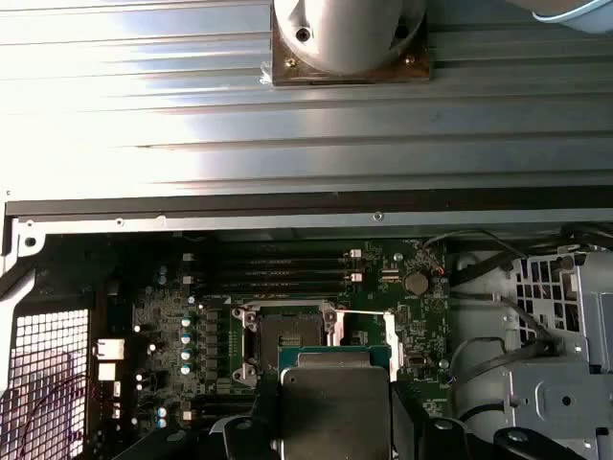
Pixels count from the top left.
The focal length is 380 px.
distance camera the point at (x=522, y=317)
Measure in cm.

32.5 centimeters.

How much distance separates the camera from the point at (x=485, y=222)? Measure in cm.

19.5 centimeters.

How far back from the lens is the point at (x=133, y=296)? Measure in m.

0.347 meters.

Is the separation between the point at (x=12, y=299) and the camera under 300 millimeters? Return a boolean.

True

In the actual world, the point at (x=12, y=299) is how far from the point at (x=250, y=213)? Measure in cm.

14.9 centimeters.

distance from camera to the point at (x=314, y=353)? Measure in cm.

16.4 centimeters.

